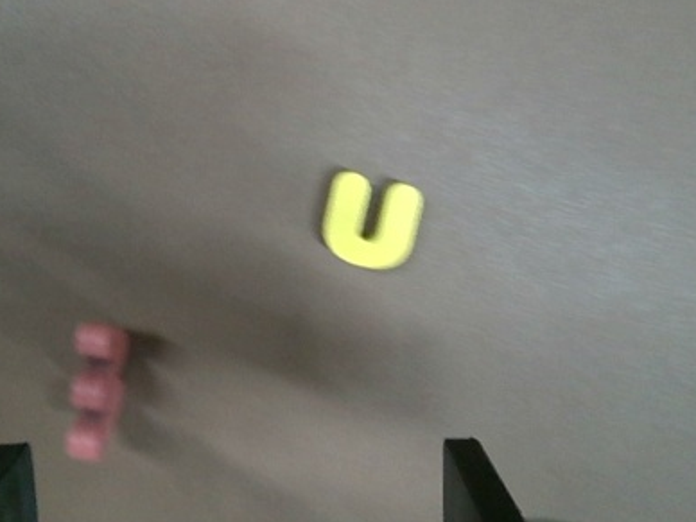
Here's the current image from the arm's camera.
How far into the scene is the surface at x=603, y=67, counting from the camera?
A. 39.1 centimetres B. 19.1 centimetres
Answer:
B
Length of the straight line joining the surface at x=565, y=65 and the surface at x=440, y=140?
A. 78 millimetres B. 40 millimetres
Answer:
B
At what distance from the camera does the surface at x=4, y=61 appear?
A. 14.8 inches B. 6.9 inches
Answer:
B
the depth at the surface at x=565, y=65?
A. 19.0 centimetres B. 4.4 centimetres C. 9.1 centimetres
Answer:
A
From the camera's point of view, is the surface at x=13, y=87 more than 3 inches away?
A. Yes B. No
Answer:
A
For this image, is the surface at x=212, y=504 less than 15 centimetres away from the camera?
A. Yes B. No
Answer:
B
